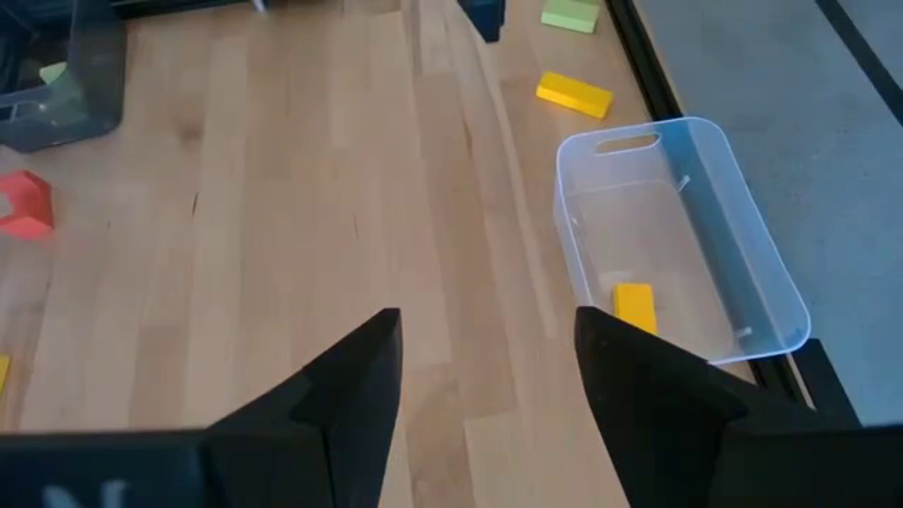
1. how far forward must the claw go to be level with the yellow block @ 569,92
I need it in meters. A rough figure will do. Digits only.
0.41
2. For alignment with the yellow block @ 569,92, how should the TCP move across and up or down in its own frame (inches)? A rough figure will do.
right 4 and up 2
